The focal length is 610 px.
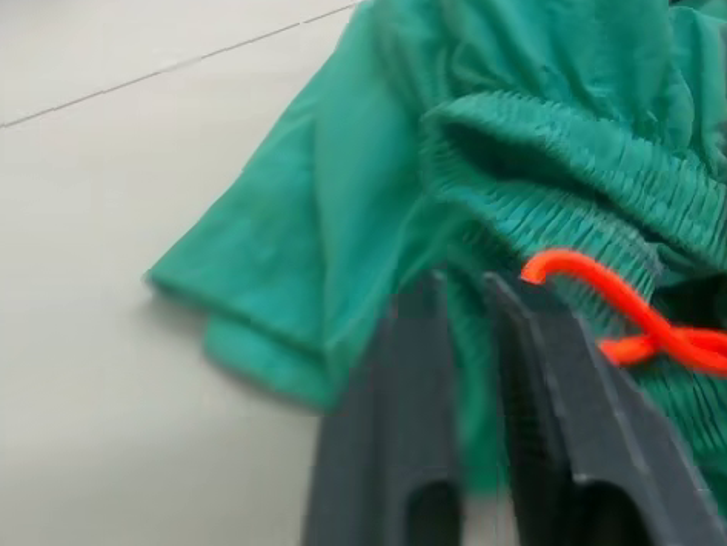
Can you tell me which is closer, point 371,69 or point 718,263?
point 718,263

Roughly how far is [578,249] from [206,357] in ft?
0.400

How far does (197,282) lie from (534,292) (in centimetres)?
14.2

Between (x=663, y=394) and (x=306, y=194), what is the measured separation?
12.2 centimetres

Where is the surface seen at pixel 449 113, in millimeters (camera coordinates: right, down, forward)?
(20, -37, 136)

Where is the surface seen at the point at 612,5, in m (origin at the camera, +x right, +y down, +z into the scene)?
(0.064, -0.068, 0.147)

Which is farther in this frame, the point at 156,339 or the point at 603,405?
the point at 156,339

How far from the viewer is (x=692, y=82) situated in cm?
16.0

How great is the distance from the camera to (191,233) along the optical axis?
20.5 cm

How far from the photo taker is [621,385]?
0.220ft

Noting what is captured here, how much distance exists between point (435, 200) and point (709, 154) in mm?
73

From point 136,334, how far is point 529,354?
161 mm

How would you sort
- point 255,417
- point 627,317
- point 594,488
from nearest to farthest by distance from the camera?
1. point 594,488
2. point 627,317
3. point 255,417

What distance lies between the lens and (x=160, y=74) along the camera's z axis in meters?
0.380

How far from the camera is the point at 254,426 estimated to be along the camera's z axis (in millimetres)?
178

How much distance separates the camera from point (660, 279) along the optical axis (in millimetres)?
131

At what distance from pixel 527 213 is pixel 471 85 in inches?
1.57

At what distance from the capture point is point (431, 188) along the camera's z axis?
14.2 cm

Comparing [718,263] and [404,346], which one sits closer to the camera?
[404,346]

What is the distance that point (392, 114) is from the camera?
0.172m

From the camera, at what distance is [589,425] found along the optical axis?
62 millimetres

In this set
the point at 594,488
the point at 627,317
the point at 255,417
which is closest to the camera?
the point at 594,488

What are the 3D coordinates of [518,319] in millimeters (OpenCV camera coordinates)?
(20, 6, 76)
